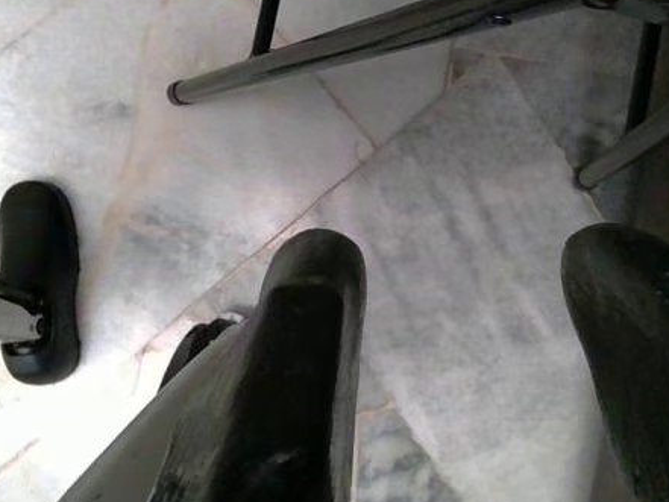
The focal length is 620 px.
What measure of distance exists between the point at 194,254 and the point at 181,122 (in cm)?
13.7

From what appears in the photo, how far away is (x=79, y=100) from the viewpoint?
63.0cm

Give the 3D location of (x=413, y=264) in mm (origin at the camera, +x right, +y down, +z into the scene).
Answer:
(85, 14, 657)

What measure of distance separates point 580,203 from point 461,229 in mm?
136

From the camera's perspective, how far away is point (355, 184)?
0.65m

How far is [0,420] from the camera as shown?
0.65 meters

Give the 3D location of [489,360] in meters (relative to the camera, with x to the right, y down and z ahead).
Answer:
(0.169, 0.118, 0.665)

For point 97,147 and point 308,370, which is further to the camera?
point 97,147

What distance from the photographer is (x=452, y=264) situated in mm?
658

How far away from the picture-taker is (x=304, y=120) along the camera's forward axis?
641 millimetres

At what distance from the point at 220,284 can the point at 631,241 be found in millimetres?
585

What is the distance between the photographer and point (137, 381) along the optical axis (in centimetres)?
65.2

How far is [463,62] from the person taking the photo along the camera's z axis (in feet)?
2.12

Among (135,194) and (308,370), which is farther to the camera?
(135,194)

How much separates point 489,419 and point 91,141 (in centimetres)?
51.1

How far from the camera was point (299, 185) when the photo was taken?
645mm

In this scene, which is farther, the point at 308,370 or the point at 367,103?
the point at 367,103

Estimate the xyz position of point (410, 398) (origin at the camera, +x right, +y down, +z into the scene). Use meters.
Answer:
(0.082, 0.158, 0.666)

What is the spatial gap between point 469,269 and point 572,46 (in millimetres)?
272

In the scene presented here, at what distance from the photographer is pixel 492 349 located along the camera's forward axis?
0.66 meters

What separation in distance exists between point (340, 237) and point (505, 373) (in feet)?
2.00
